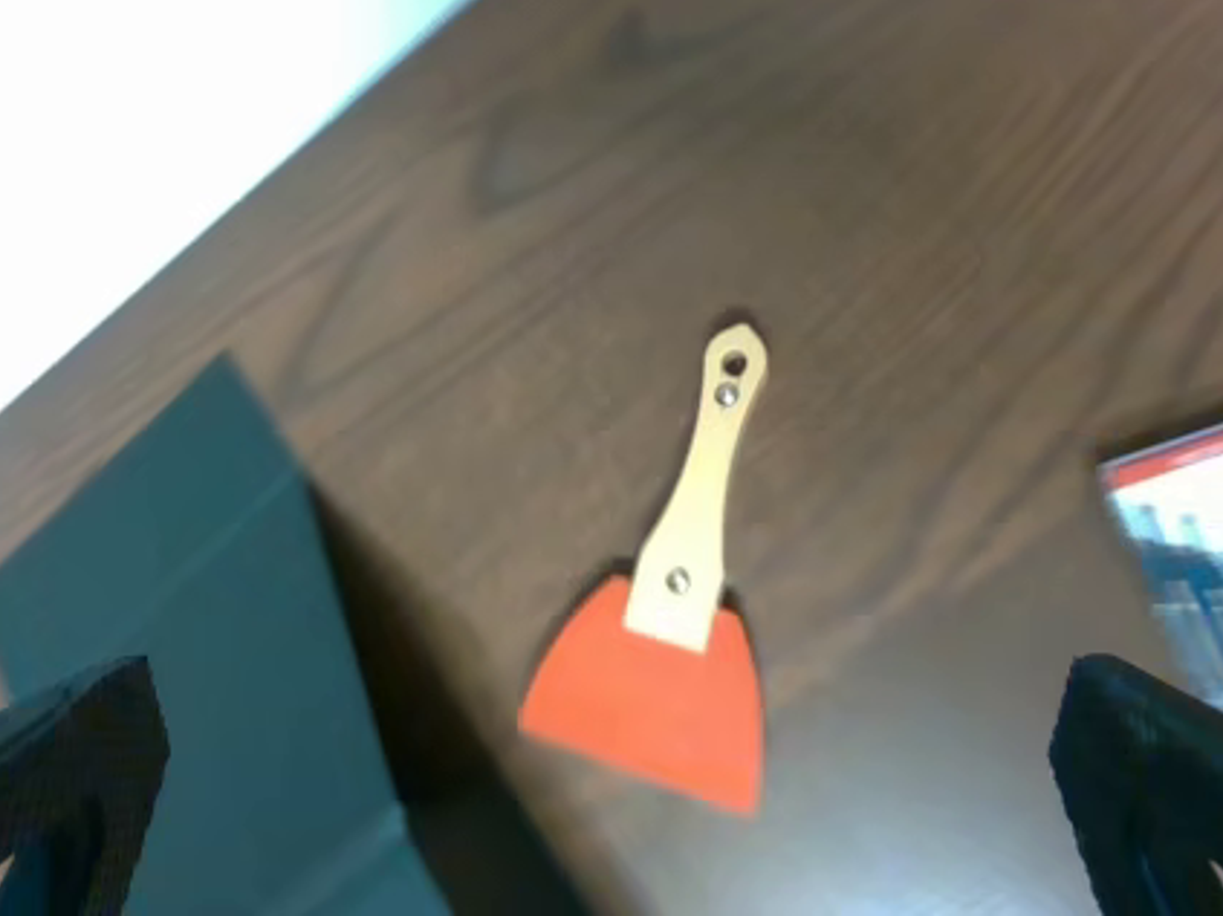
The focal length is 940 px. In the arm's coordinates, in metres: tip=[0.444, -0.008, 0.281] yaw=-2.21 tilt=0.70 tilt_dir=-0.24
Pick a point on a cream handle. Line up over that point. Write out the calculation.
Cream handle: pixel (672, 611)
Going straight down, the gripper lands at: (831, 627)
Offset right in the image ≈ -0.063 m
Offset up in the image ≈ 0.006 m
Image right, in the arm's axes = (cos(yaw), sin(yaw)) = (cos(-2.21), sin(-2.21)) = (-0.597, -0.803)
Image up, in the arm's axes = (-sin(yaw), cos(yaw)) = (0.803, -0.597)
Move = offset right × image right + offset up × image up = -0.063 × (-0.597, -0.803) + 0.006 × (0.803, -0.597) = (0.042, 0.047) m
Goal = tip + move = (0.444, -0.008) + (0.042, 0.047) = (0.486, 0.039) m
Length of the move = √(0.042² + 0.047²) = 0.063 m
Lined up before the move (within 0.02 m)? 0.063 ≥ 0.02, so no
